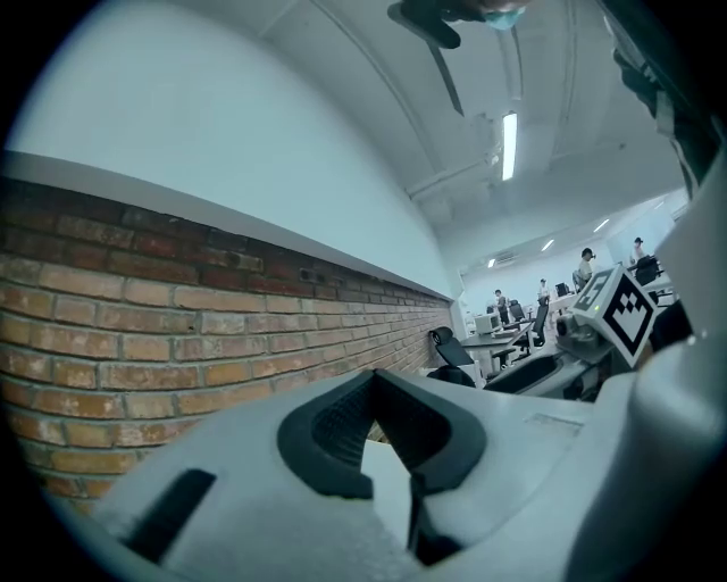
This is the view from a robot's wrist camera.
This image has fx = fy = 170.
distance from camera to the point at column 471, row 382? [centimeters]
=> about 72.5 cm
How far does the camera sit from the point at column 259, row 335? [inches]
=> about 16.2 in
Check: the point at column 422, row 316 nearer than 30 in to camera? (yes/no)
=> no
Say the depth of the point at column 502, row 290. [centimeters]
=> about 501.3 cm
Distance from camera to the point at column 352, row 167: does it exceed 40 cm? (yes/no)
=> yes
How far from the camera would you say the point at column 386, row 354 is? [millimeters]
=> about 893 mm
